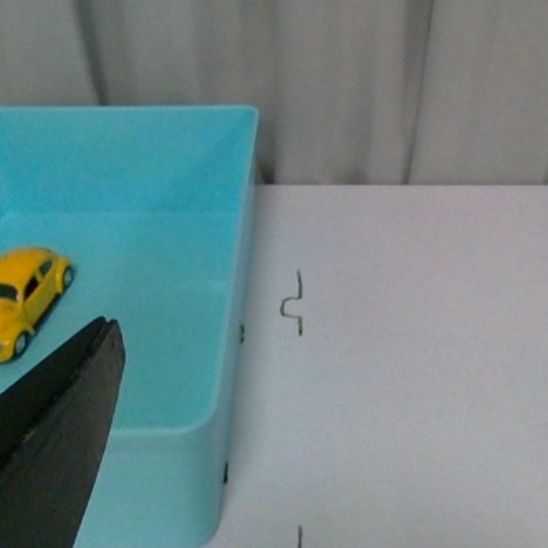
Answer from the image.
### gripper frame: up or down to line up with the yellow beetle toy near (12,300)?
down

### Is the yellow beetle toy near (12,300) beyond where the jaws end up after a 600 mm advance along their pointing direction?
no

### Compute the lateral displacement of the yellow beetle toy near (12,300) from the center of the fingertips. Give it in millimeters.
209 mm to the left

